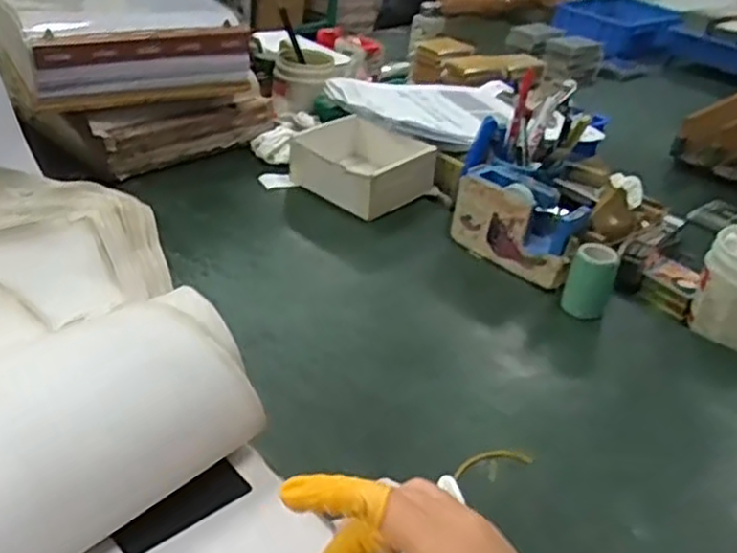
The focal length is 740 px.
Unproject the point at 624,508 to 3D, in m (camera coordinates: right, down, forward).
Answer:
(0.174, 0.158, 0.517)

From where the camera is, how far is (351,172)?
32.16 inches

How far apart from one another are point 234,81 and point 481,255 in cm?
37.0

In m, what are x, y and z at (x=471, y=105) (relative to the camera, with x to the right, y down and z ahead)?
(0.143, -0.238, 1.032)

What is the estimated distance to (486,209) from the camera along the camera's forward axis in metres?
0.76

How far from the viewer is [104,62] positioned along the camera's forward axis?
79.3 cm

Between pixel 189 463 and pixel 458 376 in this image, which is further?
pixel 458 376

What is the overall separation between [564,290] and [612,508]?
250 mm

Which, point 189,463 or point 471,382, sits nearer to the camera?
point 189,463

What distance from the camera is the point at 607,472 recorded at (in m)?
0.55

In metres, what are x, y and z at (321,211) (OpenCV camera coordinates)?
(-0.054, -0.073, 0.834)

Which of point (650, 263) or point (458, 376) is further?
point (650, 263)

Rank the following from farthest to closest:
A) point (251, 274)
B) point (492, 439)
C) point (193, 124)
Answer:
point (193, 124) → point (251, 274) → point (492, 439)

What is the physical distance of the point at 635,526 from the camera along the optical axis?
1.649ft

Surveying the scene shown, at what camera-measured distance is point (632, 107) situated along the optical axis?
4.403ft

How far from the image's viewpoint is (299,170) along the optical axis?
0.86 m

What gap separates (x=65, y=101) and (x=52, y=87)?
0.85 inches

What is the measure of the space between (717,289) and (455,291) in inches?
9.44

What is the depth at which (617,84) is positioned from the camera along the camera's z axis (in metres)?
1.35

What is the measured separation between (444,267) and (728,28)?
930 mm

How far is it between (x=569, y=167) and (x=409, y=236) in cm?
19.6

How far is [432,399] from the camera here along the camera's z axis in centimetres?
59.3

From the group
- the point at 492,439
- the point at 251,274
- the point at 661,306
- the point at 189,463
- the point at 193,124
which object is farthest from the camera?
the point at 193,124
